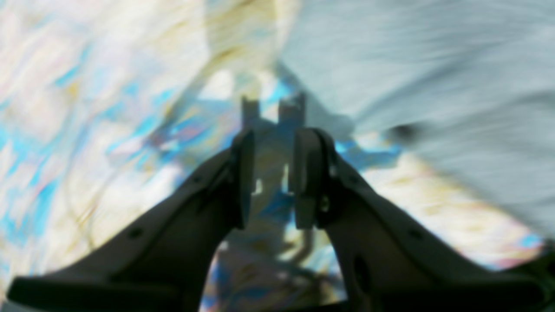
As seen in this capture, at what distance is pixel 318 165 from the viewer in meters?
0.09

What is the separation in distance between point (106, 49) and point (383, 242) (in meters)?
0.16

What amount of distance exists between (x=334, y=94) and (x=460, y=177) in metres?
0.10

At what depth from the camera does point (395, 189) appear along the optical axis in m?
0.15

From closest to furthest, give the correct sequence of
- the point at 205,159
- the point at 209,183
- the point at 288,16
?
the point at 209,183
the point at 288,16
the point at 205,159

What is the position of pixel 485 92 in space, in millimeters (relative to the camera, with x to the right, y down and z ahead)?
(119, -39, 136)

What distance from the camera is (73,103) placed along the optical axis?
0.451 ft

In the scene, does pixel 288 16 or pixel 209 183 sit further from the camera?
pixel 288 16

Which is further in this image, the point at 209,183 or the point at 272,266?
the point at 272,266

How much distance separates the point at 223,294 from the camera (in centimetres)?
18.2

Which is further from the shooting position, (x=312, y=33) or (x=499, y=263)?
(x=499, y=263)

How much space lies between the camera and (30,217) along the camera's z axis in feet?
0.53

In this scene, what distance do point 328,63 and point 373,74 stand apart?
0.03 meters

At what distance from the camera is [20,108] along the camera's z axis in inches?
5.45

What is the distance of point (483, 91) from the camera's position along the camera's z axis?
0.446 feet

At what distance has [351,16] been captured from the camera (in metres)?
0.12

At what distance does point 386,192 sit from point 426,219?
38mm

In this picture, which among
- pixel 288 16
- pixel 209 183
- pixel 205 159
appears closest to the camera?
pixel 209 183

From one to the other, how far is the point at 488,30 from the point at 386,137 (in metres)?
0.08

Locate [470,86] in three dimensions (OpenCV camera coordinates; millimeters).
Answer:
(110, -42, 135)

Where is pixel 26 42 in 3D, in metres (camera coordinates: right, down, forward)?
(-0.142, -0.065, 0.127)

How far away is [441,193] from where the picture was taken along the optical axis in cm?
15.6

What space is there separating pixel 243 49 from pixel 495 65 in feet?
0.47
